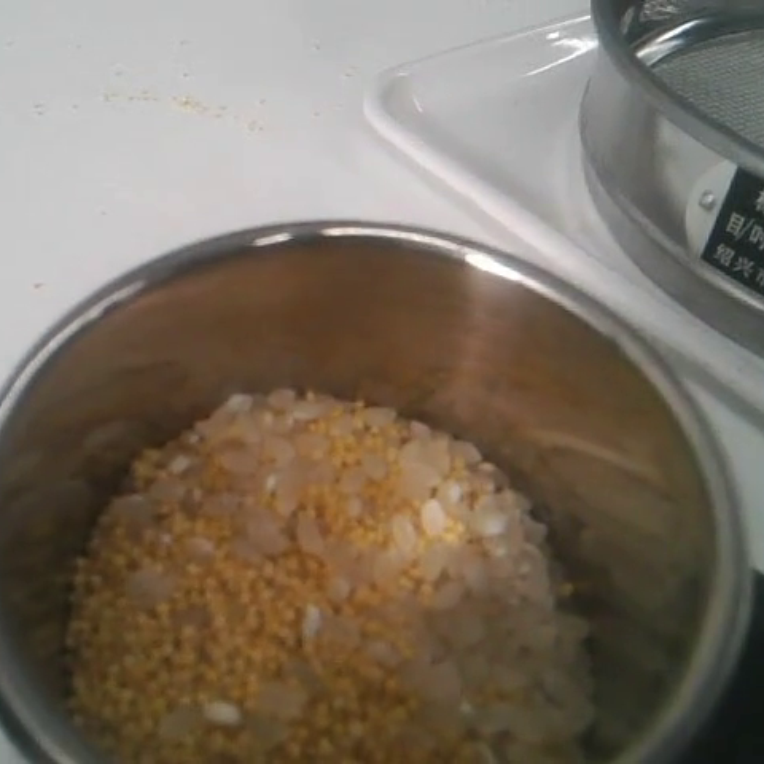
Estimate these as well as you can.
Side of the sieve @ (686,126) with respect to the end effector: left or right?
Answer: Right.
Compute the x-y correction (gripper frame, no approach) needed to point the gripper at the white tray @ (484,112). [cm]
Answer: 7 cm to the right; 5 cm up.
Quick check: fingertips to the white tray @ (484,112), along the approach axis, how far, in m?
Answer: 0.17 m.
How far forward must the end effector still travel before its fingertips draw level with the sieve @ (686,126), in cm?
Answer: 8 cm.
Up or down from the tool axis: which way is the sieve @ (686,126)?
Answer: Up.
